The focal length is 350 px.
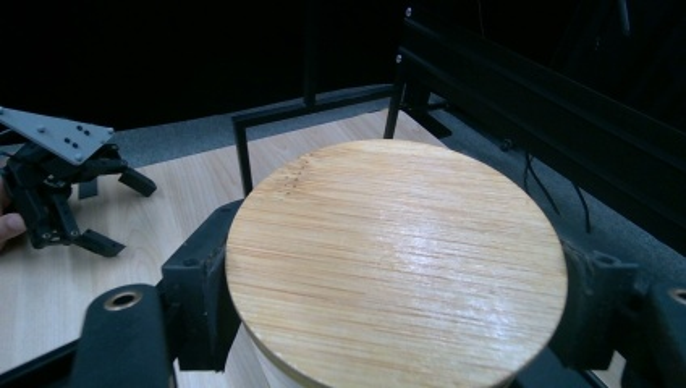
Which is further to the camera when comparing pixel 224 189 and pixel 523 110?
pixel 224 189

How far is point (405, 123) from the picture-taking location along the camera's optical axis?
2.054 ft

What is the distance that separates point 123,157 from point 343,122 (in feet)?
3.717

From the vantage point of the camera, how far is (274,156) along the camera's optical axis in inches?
20.81

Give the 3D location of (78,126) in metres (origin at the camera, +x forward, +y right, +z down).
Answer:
(0.341, -0.258, -0.067)

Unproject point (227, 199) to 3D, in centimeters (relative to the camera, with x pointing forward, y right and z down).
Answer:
(45.6, -14.8, 0.6)

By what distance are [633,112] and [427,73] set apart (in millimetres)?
191

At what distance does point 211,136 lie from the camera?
4.910 feet

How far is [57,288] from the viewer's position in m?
0.347

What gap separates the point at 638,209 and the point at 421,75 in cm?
23.0

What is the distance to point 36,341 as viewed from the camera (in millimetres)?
310

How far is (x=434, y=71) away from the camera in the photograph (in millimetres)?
356

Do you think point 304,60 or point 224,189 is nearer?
point 304,60

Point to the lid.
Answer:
(397, 256)

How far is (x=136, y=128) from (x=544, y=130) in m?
1.515

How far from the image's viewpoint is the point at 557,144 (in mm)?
272

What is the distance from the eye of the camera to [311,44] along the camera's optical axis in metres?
0.331

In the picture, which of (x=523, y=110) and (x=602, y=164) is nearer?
(x=602, y=164)
